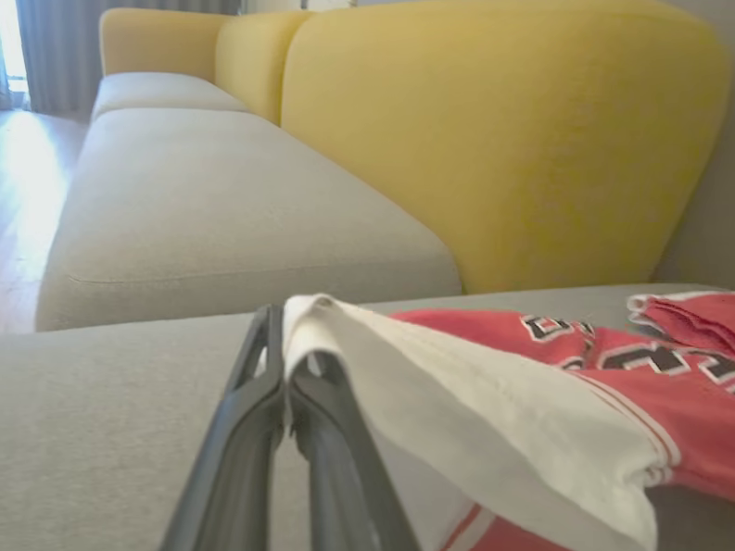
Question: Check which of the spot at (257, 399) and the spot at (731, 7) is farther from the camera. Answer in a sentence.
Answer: The spot at (731, 7) is the more distant one.

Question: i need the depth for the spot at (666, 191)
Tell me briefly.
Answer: Depth: 69.9 centimeters.

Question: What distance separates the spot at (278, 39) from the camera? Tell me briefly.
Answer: 149.7 centimeters or so.

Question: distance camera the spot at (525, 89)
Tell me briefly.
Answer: Maybe 62.0 centimeters.

